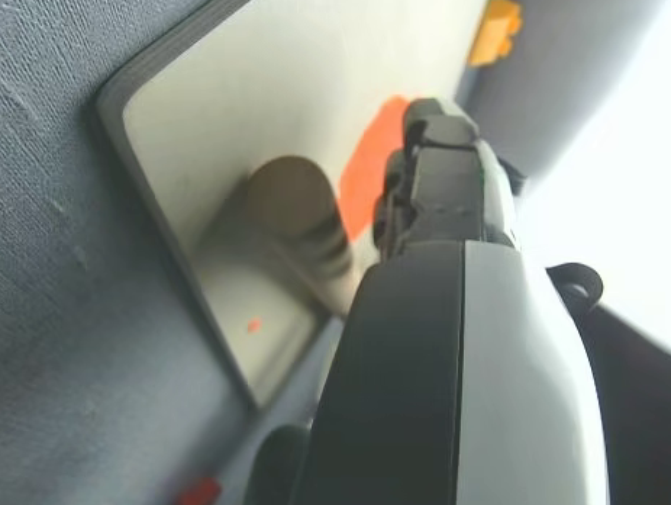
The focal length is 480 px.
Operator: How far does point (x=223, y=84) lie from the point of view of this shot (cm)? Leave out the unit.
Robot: 13.0
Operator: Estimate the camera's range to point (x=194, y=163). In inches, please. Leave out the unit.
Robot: 5.4
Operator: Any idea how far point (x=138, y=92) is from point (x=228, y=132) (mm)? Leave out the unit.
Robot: 34
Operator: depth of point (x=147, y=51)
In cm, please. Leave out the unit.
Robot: 11.2
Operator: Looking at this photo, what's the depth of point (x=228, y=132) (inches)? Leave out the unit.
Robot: 5.6
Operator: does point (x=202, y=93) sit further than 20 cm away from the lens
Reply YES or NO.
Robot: NO
